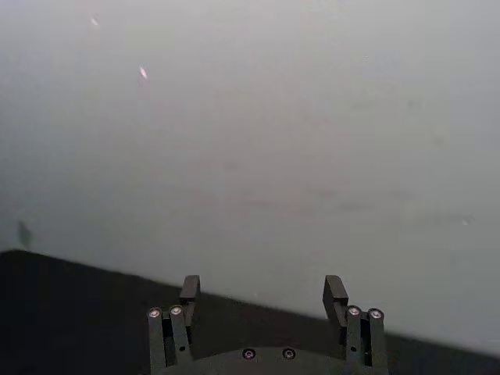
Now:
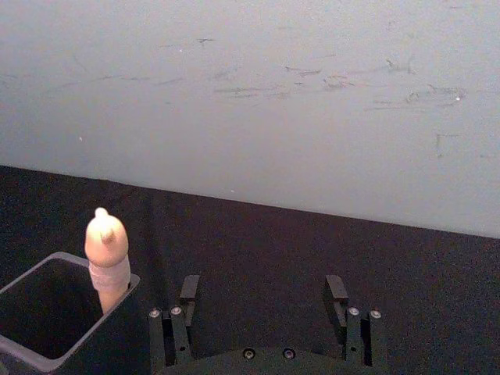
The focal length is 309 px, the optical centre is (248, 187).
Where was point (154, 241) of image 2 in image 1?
hidden
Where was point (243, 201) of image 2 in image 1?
[266, 305]
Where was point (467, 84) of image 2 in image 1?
[471, 212]
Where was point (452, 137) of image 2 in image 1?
[465, 257]
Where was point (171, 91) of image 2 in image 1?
[201, 202]
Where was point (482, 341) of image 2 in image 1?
out of view
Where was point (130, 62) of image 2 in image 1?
[166, 177]
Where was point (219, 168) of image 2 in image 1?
[243, 272]
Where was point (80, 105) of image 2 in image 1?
[121, 209]
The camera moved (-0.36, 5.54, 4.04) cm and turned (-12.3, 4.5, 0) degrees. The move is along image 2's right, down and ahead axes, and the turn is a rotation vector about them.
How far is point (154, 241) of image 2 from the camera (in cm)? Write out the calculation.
Match in image 1: hidden, so can't triangulate
Estimated depth ≈ 38.1 cm
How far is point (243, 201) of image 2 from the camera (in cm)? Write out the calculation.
Match in image 1: (266, 305)
Lens distortion: small
With the camera's turn undone = (266, 305) rotated by (12.3, -4.5, 0) degrees = (241, 234)
Disparity in y = 234 − 201 = 33 px
Pixels from centre = 234 − 187 = 47 px
Depth = (focal length × move down − pixels from centre × move ahead) ÷ disparity = (309 × 5.54 − 47 × 4.04) ÷ 33 = (1711.86 − 189.88) ÷ 33 = 1521.98 ÷ 33 = 46.1 cm
